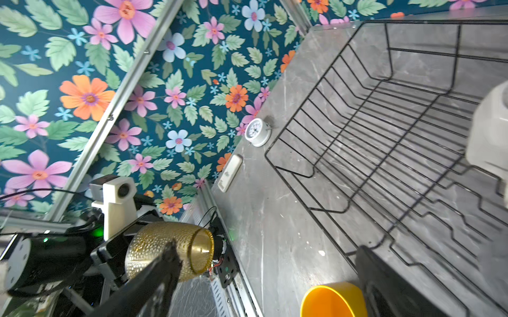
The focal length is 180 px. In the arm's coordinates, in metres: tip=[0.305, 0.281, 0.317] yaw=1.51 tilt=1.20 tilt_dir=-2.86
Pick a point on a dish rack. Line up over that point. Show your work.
Dish rack: at (369, 161)
Spot straight below the gripper: (388, 273)
Offset right in the image ≈ 0.033 m, ignoring height (the point only appears left of the landing spot because of the viewpoint)
Offset up in the image ≈ 0.174 m
Image right, in the arm's axes = (cos(yaw), sin(yaw)) = (cos(1.51), sin(1.51)) = (0.061, 0.998)
Image up, in the arm's axes = (-sin(yaw), cos(yaw)) = (-0.998, 0.061)
Move = offset right × image right + offset up × image up = 0.033 × (0.061, 0.998) + 0.174 × (-0.998, 0.061) = (-0.172, 0.044) m
New position = tip + move = (0.305, 0.281) + (-0.172, 0.044) = (0.133, 0.325) m
Distance to move = √((-0.172)² + 0.044²) = 0.178 m
Lined up before the move (within 0.02 m)? 0.178 ≥ 0.02, so no
